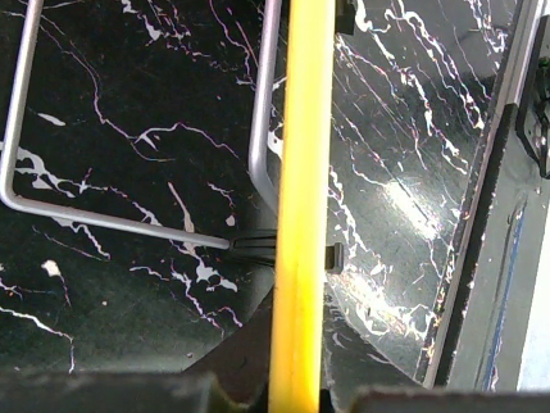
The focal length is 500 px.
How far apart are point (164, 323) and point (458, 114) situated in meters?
0.33

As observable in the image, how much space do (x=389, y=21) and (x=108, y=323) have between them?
29.7 centimetres

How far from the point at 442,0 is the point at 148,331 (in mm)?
381

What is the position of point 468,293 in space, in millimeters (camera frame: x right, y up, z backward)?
(167, -74, -417)

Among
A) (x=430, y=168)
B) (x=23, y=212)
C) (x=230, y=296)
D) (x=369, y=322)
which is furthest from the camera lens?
(x=430, y=168)

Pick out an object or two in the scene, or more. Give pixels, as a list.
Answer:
- grey wire stand [7,164]

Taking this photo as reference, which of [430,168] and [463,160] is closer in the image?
[430,168]

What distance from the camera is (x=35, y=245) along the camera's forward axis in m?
0.20

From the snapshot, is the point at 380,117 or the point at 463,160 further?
the point at 463,160

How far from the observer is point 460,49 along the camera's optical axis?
17.91 inches

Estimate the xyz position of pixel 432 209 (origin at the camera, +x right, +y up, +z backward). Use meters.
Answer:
(0.127, -0.003, -0.395)

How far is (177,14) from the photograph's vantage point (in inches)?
9.97

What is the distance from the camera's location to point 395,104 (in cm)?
37.4

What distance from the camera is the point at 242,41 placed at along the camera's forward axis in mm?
280

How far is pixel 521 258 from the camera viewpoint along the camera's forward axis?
49.4 cm

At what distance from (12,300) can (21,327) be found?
11mm

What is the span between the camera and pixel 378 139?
1.167 feet

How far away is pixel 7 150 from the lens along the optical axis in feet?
0.64
